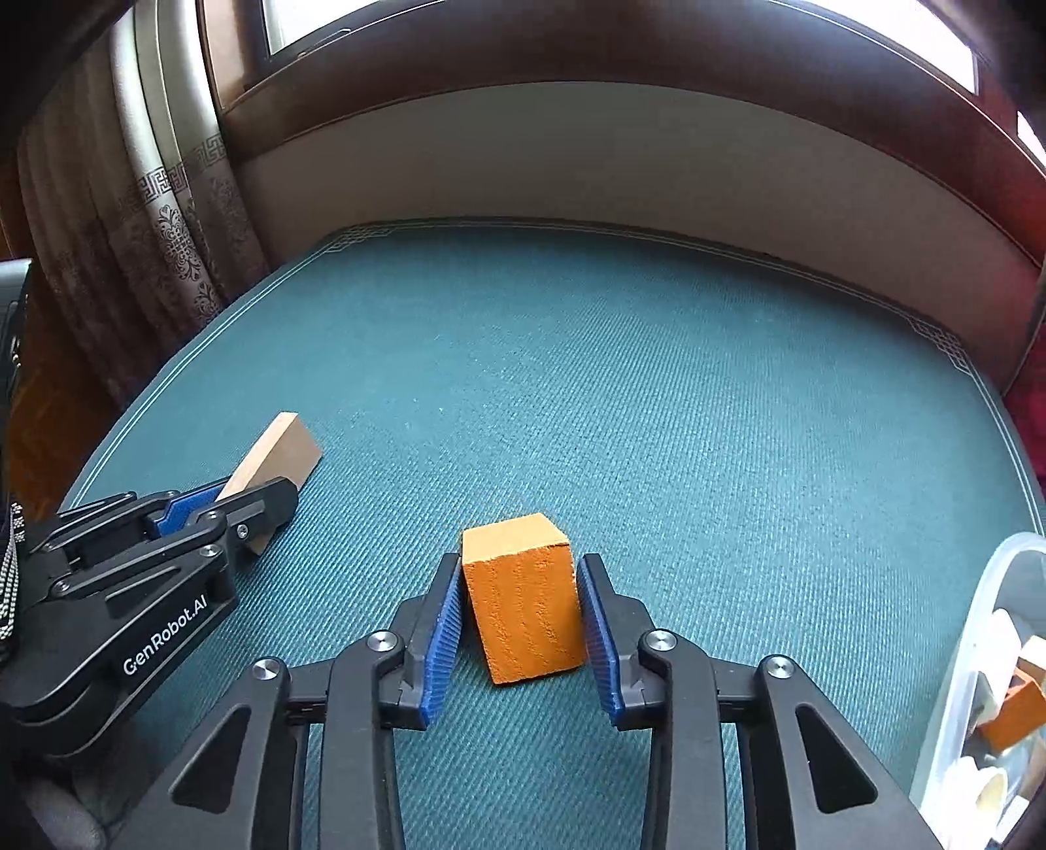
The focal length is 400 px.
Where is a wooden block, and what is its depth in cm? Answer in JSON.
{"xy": [517, 565], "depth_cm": 10.8}
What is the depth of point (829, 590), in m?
0.117
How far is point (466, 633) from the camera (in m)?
0.123
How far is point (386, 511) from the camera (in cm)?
15.6
